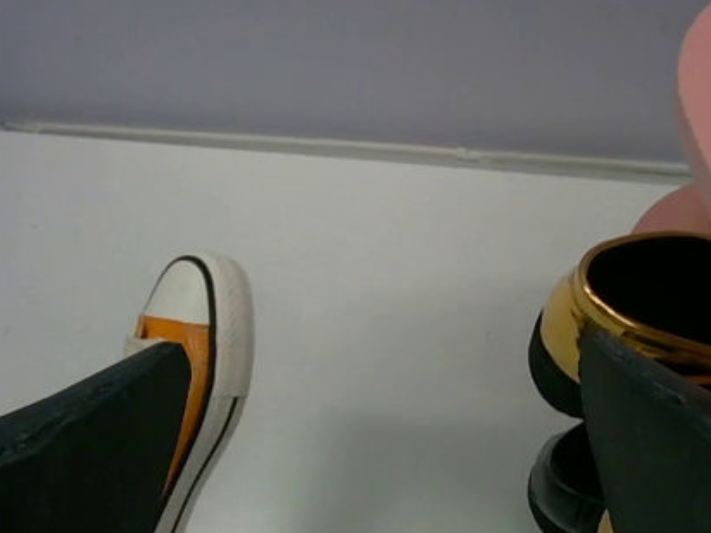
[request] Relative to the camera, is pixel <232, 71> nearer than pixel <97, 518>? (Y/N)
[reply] N
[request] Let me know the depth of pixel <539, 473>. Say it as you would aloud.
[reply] forty-six centimetres
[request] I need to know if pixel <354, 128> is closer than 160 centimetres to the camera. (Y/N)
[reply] Y
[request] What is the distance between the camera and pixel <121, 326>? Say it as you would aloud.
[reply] sixty-nine centimetres
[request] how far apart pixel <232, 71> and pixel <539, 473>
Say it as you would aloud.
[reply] fifty centimetres
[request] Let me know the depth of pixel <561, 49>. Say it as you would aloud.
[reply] sixty centimetres
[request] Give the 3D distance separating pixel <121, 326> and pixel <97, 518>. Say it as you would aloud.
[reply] sixty-two centimetres
